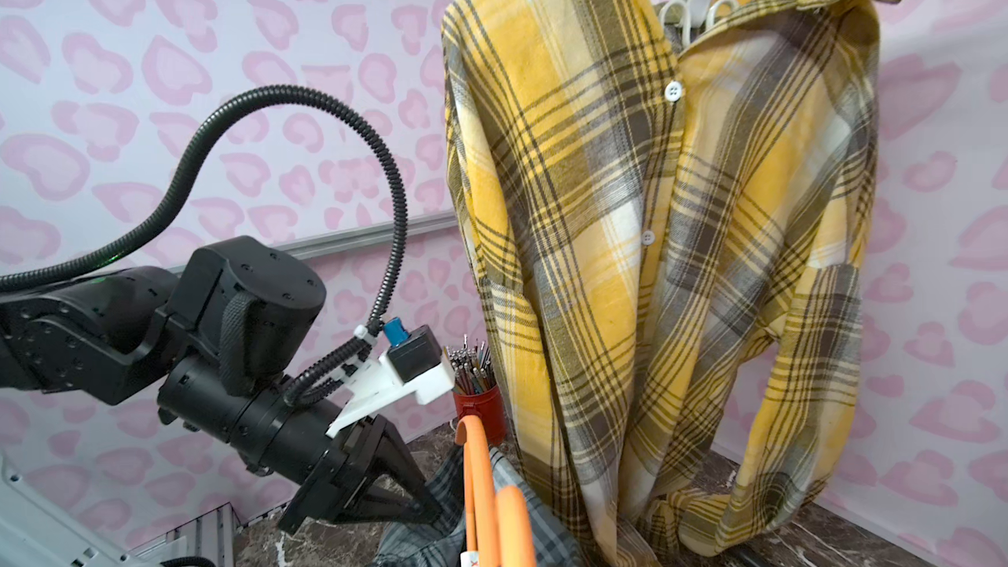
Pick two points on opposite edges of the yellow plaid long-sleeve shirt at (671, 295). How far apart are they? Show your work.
Actual size: about 55.5 cm
Endpoints: (671, 28), (671, 550)
Apparent size = 550 - 28 = 522 px
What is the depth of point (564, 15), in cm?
27.6
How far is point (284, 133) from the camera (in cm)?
62.4
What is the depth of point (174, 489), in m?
0.644
